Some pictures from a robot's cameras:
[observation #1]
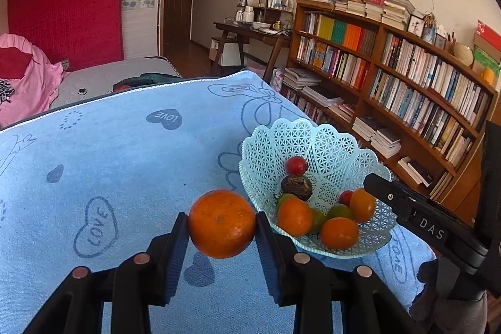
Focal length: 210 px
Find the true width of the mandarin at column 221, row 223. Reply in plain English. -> 3.5 cm, roughly.
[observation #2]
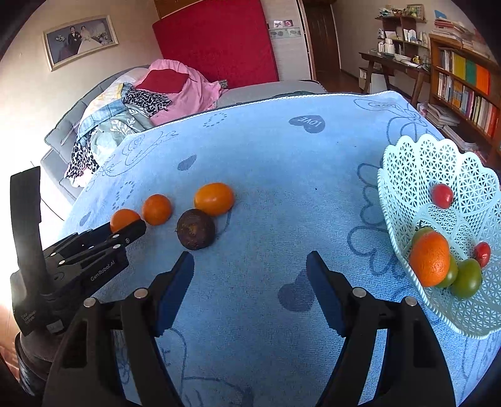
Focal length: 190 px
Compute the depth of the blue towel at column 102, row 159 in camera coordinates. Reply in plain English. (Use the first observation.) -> It's roughly 28.1 cm from the lens.
